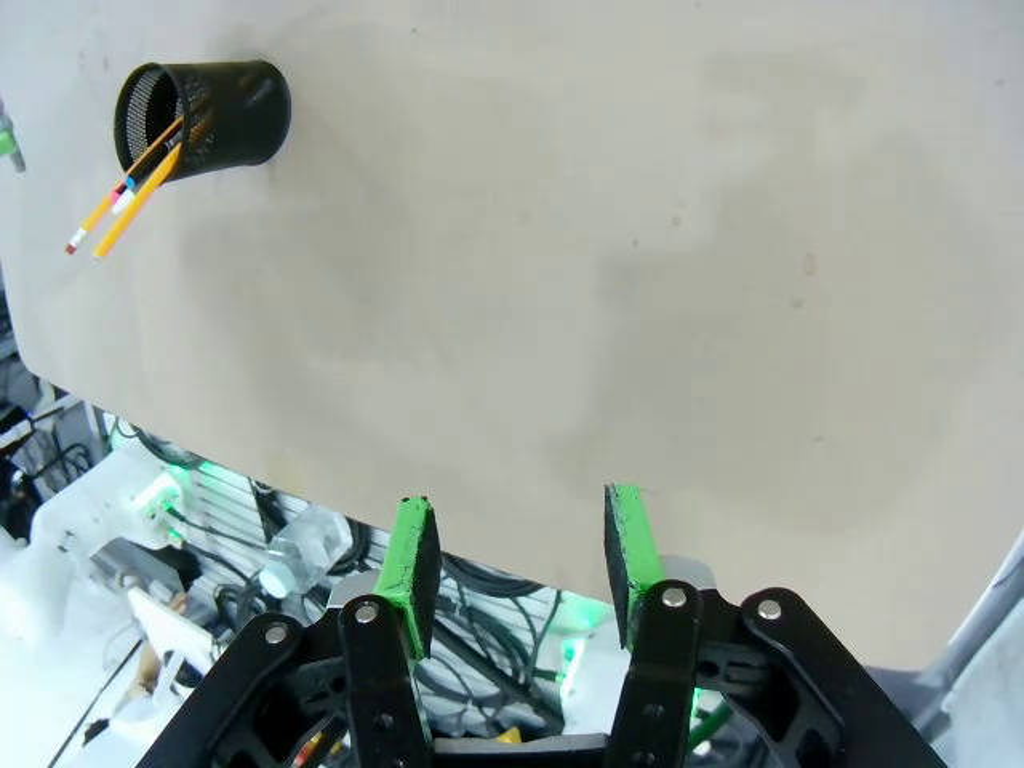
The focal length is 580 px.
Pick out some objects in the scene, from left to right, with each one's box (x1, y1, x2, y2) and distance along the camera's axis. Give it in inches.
yellow pencil: [94, 144, 181, 259]; 10.8 in
black mesh pencil cup: [114, 61, 291, 181]; 11.7 in
clear plastic bottle: [259, 504, 352, 598]; 25.8 in

